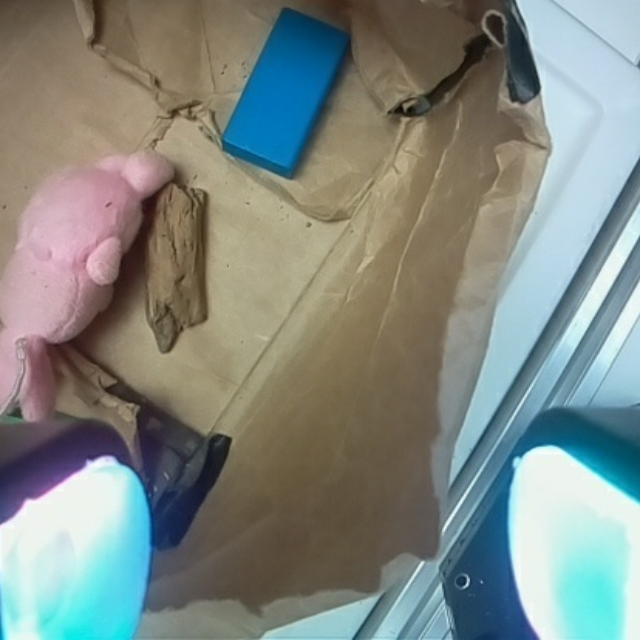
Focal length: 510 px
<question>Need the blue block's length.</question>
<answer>I'd guess 2.5 in.</answer>
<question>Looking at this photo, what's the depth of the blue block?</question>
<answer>It's roughly 7.7 in from the lens.</answer>
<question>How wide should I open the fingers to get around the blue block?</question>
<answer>Around 1.2 in across.</answer>
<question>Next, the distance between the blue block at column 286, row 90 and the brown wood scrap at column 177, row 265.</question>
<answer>approx 3.1 in</answer>
